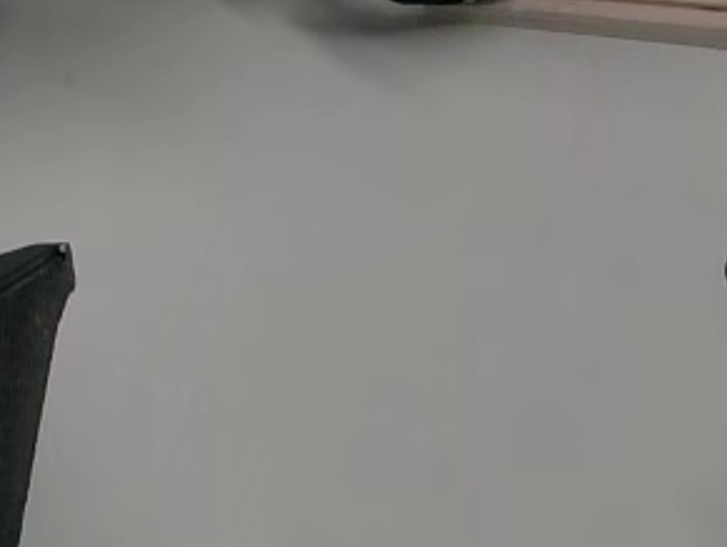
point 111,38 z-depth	13 inches
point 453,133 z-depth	11 inches
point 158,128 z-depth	12 inches
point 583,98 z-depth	10 inches
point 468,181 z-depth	10 inches
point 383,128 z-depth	11 inches
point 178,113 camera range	12 inches
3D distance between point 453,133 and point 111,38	5 inches
